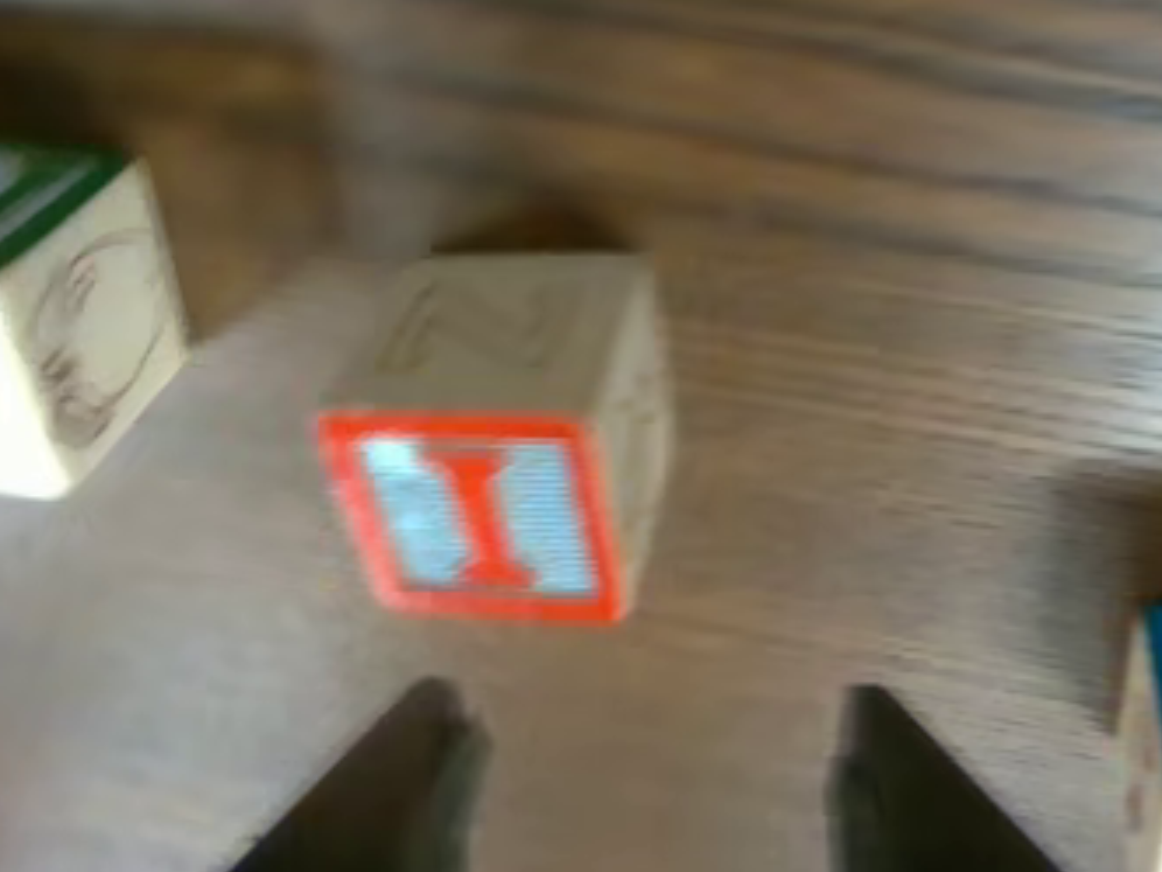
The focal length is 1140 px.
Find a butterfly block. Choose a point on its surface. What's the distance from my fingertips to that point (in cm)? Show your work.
Where the fingertips would meet: at (642, 740), depth: about 9.5 cm
Butterfly block: at (495, 411), depth: about 11.3 cm
Forward = object depth - fingertip depth = 11.3 - 9.5 = 1.8 cm
Right of the fingertips: about -1.5 cm
Down from the fingertips: about -2.6 cm
Straight-line distance = sqrt(forward^2 + right^2 + down^2) = sqrt(1.8^2 + (-1.5)^2 + (-2.6)^2) = 3.5 cm
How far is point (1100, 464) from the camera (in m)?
0.14
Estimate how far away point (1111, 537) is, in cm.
14.4
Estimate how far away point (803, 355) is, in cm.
13.8
